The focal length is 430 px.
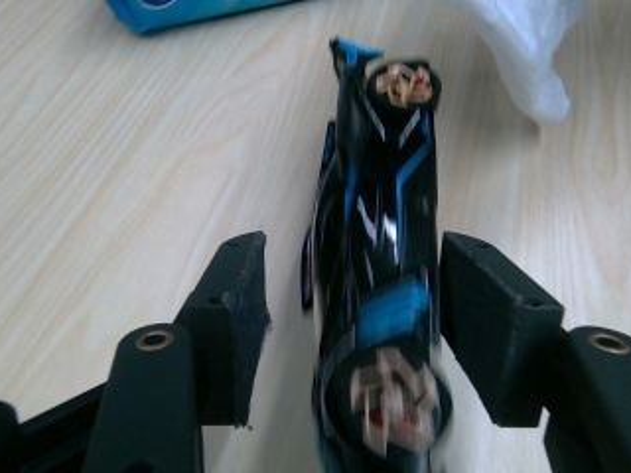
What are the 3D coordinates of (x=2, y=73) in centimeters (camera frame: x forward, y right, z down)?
(25.3, -18.6, -9.7)

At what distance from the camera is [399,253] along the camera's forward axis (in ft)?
0.287

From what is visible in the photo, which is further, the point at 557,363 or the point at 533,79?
the point at 533,79

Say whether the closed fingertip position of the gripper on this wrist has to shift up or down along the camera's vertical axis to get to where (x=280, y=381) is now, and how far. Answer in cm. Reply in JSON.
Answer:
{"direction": "down", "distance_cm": 4.3}

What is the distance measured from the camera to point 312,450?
13.6cm

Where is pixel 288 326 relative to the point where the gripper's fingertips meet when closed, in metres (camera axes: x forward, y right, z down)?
(0.045, -0.019, 0.026)

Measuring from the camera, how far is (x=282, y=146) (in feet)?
0.669

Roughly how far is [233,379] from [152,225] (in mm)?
131

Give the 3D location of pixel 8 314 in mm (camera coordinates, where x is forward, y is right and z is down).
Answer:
(171, -123, 31)

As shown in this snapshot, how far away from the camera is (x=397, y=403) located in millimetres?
71

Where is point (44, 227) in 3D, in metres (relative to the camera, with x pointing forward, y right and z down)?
(0.192, -0.122, -0.004)

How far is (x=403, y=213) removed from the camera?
9.1 cm

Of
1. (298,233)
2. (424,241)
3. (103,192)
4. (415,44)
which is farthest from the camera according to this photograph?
(415,44)

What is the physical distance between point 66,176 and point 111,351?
97mm

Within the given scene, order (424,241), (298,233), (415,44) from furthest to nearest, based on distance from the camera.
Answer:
(415,44), (298,233), (424,241)

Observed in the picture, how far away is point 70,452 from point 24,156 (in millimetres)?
205

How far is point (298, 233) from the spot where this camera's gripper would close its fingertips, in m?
0.068

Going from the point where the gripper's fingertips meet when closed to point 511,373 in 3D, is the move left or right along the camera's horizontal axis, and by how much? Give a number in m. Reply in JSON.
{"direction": "right", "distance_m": 0.024}

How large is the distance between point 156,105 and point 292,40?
0.085 metres

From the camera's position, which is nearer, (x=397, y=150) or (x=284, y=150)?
(x=397, y=150)

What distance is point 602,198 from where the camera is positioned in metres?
0.176

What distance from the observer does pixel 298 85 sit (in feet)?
0.739

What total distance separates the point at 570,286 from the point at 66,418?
16.2 cm

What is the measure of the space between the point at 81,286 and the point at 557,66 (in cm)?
24.8

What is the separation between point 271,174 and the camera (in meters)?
0.196

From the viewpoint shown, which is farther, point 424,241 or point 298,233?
point 298,233

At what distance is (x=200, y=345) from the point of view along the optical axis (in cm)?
7.2
